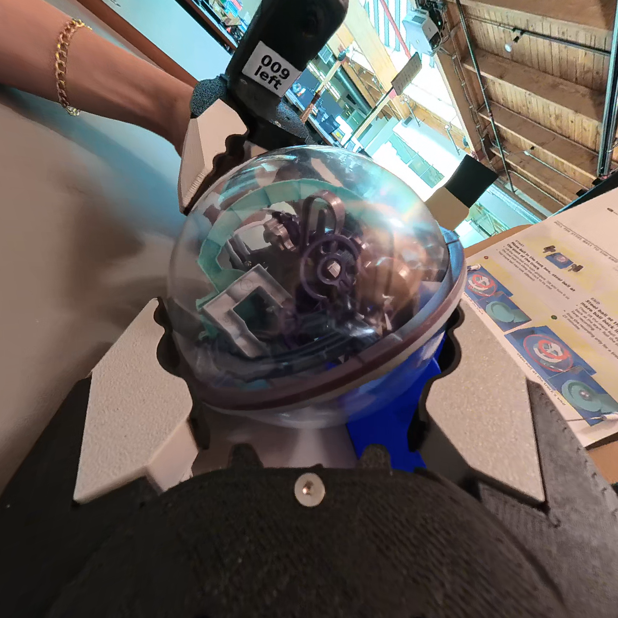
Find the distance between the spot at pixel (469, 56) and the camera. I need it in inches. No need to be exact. Estimated at 191 inches.
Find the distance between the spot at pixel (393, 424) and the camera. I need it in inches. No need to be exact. Estimated at 8 inches.
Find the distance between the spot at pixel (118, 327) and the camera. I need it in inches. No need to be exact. Estimated at 6 inches.
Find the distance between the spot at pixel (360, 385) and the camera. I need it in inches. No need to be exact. Estimated at 3 inches.
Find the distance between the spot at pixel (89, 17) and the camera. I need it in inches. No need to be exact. Estimated at 16 inches.
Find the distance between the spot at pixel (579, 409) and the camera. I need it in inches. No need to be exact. Estimated at 12 inches.
